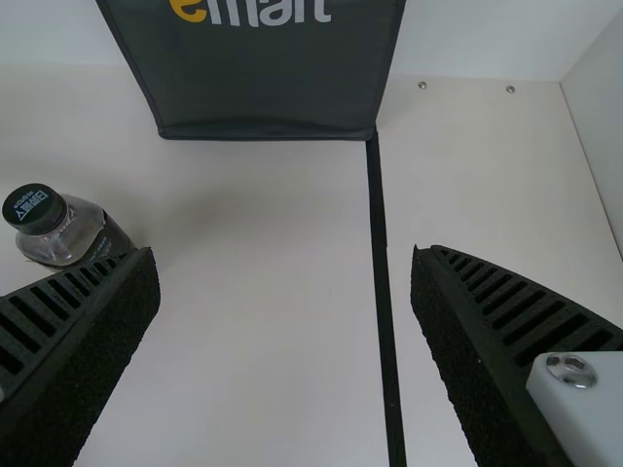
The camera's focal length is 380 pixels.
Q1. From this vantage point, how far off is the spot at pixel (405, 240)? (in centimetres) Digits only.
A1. 47.6

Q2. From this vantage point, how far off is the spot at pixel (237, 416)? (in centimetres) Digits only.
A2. 38.4

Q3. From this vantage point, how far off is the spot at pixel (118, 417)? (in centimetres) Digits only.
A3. 37.9

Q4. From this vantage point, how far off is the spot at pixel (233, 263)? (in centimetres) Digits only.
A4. 45.4

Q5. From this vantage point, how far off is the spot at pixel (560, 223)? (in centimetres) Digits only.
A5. 49.7

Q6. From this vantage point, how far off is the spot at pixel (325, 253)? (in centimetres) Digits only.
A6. 46.4

